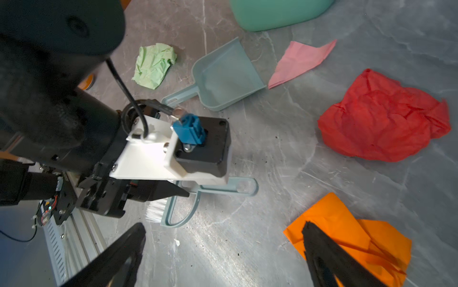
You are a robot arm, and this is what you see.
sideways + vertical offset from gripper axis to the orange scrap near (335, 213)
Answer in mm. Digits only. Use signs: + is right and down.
[132, 70]

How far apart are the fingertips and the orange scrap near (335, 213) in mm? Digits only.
164

